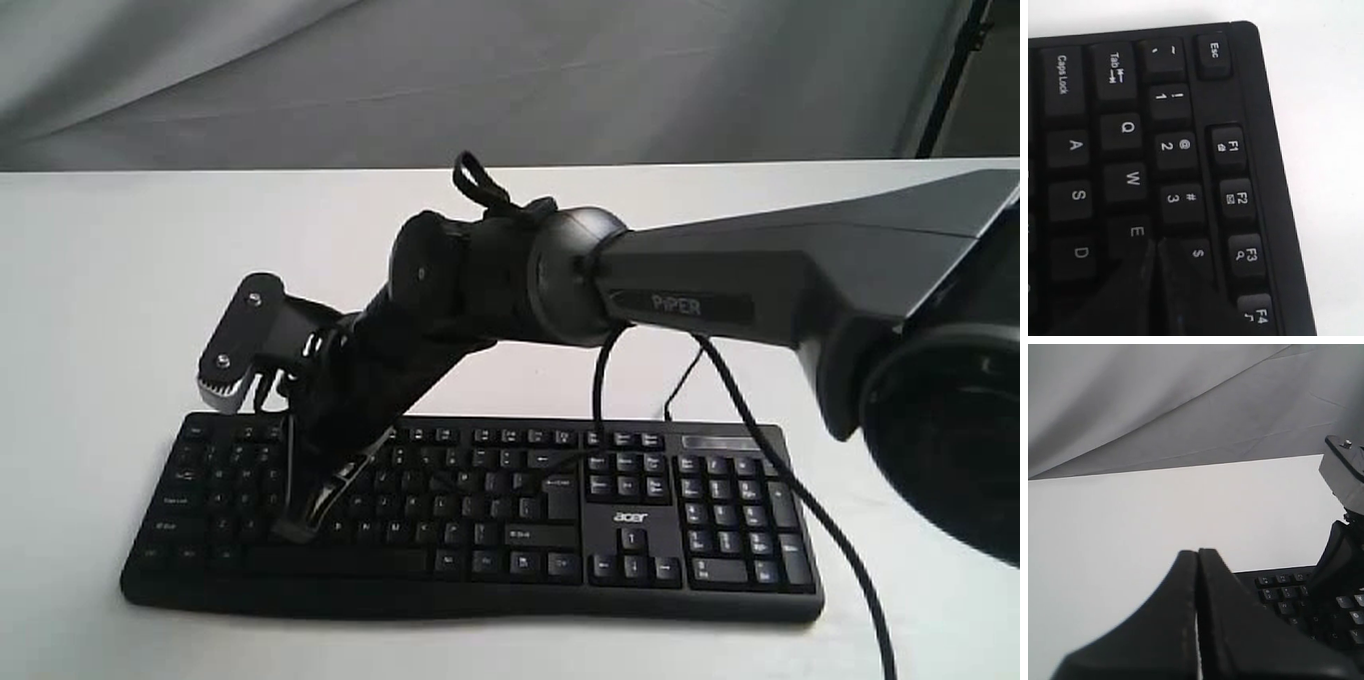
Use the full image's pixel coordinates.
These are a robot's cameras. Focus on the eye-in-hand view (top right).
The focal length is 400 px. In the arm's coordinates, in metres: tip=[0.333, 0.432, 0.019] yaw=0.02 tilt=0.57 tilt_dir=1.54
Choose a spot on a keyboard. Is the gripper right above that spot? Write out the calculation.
Keyboard: pixel (1075, 144)
Where the gripper would land: (1154, 287)
Gap right in the image ≈ -0.028 m
Gap up in the image ≈ 0.048 m
Image right, in the arm's axes = (cos(yaw), sin(yaw)) = (cos(0.02), sin(0.02)) = (1.000, 0.020)
Image up, in the arm's axes = (-sin(yaw), cos(yaw)) = (-0.020, 1.000)
Move = gap right * image right + gap up * image up = -0.028 * (1.000, 0.020) + 0.048 * (-0.020, 1.000) = (-0.029, 0.047) m
New position = tip + move = (0.333, 0.432) + (-0.029, 0.047) = (0.304, 0.479) m
Length of the move = sqrt((-0.029)^2 + 0.047^2) = 0.055 m
Lined up (within 0.02 m)? 0.055 >= 0.02, so no
